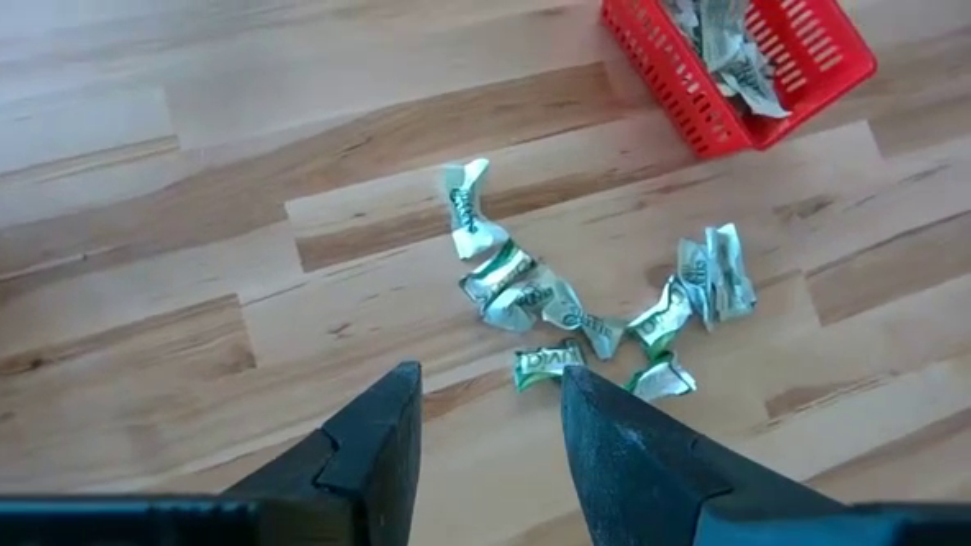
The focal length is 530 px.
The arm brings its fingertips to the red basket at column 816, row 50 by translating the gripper 23.3 cm to the right, 9.3 cm up and 29.0 cm forward.
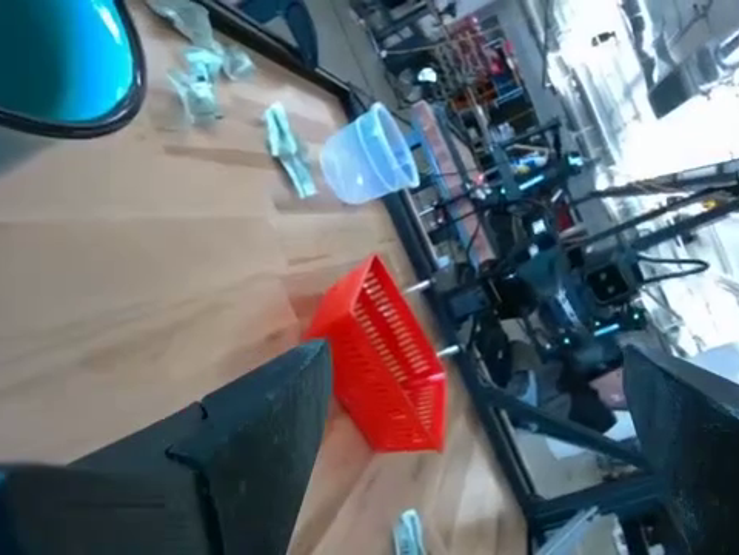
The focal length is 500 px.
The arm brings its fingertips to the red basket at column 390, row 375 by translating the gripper 4.9 cm to the left, 14.1 cm down and 23.7 cm forward.
